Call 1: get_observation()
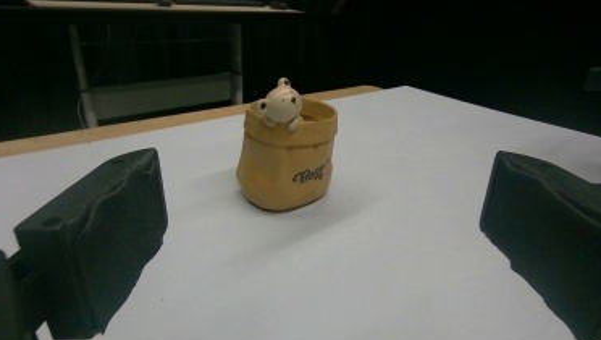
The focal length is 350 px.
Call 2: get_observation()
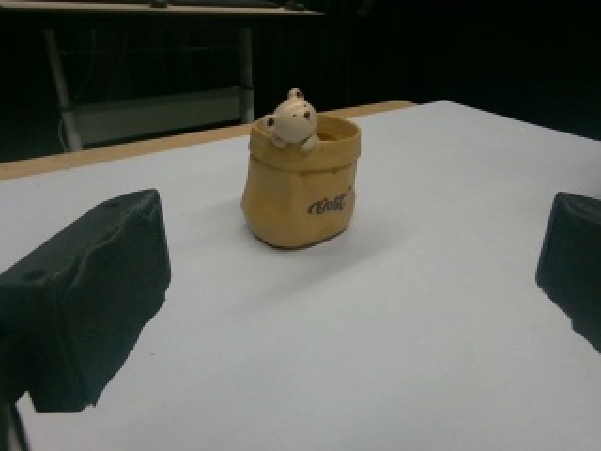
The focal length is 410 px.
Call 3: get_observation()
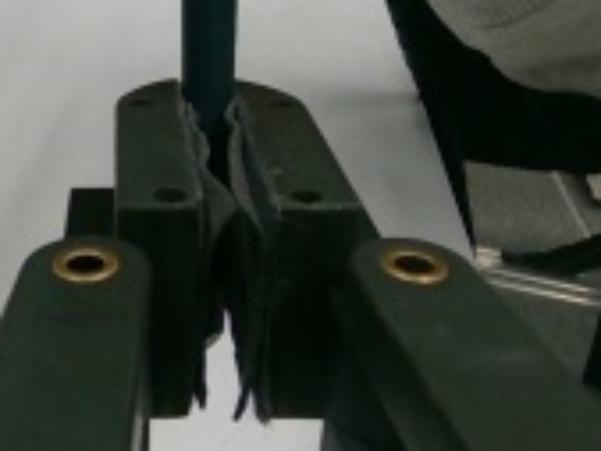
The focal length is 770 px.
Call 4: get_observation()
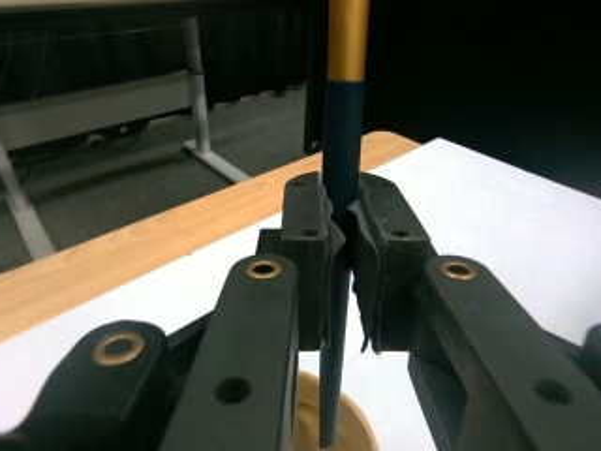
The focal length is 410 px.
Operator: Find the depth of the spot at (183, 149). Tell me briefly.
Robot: Roughly 200.7cm from the viewpoint.
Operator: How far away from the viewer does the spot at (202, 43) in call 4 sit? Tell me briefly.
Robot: The camera is 216.3cm from the spot at (202, 43) in call 4.
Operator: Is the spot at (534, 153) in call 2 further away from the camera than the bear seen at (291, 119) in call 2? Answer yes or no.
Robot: Yes
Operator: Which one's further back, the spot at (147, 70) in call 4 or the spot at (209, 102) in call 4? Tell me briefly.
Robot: The more distant is the spot at (209, 102) in call 4.
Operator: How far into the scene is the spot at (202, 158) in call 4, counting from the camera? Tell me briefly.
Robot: Approximately 189.9cm.
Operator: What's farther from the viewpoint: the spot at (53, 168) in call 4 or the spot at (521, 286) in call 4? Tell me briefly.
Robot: My answer is the spot at (53, 168) in call 4.
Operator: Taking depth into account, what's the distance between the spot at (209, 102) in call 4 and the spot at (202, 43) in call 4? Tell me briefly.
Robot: I get 35.8cm.
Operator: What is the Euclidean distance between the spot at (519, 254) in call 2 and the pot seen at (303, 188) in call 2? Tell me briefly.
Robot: Looks like 17.0cm.
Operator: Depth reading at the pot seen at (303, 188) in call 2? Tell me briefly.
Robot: About 26.7cm.
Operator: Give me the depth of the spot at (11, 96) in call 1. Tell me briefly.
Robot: Close to 158.4cm.
